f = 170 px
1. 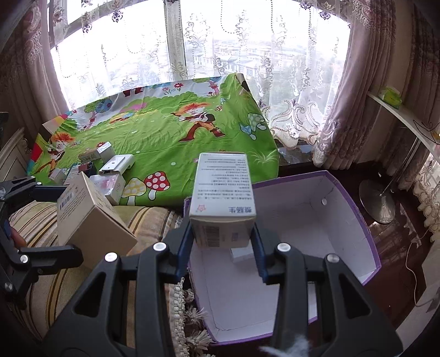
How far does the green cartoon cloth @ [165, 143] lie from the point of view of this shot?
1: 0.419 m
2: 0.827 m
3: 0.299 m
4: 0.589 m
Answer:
1
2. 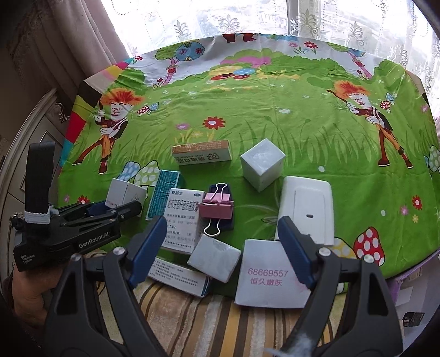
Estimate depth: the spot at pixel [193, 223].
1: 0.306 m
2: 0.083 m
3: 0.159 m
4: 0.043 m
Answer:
3
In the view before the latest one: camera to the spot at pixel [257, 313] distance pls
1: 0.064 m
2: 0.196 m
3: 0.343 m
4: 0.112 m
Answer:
2
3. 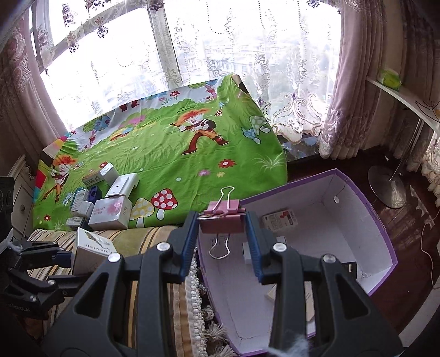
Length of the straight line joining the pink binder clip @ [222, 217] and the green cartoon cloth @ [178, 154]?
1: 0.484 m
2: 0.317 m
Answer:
2
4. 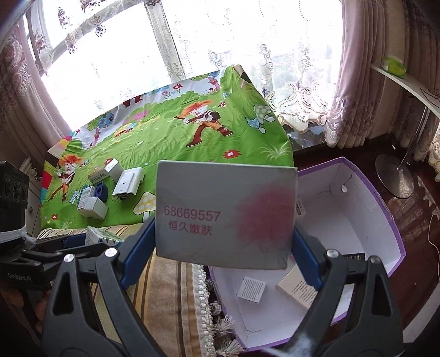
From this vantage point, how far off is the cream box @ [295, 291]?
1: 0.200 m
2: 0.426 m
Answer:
1
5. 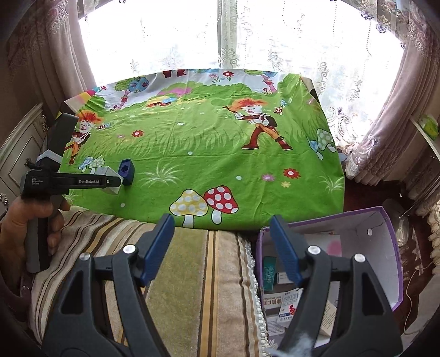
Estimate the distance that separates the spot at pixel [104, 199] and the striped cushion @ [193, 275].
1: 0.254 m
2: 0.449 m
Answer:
1
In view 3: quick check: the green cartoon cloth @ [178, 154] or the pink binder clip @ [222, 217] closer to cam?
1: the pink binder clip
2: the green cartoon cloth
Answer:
1
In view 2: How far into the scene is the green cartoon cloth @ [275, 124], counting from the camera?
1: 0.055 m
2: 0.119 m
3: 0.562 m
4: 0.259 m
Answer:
4
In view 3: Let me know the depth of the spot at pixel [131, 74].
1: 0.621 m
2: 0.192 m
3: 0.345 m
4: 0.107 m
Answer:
1
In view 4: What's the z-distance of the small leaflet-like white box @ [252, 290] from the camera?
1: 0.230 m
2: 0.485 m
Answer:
1
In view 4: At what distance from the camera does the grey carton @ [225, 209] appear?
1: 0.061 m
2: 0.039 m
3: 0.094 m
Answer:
3
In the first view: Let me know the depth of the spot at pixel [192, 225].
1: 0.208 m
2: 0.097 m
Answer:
2
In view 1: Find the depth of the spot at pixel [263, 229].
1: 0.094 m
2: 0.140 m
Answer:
1
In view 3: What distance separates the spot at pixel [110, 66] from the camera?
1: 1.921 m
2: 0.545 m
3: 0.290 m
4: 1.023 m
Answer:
2
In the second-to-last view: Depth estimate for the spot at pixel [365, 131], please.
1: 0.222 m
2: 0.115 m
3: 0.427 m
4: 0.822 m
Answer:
4
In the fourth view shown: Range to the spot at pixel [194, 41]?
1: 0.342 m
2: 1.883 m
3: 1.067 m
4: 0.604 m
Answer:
4
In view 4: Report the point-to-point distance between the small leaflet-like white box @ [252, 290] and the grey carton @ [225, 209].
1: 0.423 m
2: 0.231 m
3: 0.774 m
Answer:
2
